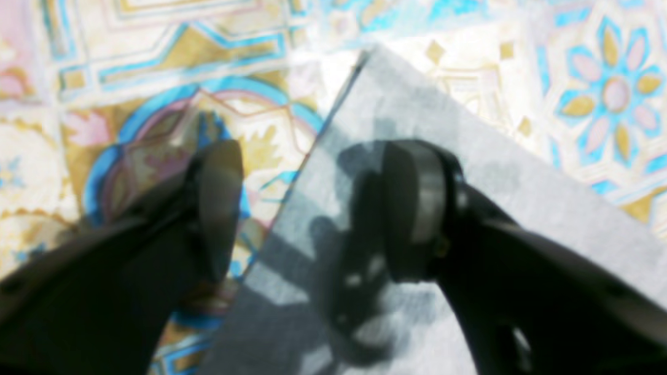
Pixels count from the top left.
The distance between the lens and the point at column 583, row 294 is 2 inches.
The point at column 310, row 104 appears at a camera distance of 4 inches.
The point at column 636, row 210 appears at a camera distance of 6 inches.
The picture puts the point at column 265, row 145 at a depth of 4 inches.
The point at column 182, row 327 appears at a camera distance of 4 inches.
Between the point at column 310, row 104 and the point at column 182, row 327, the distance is 3 inches.
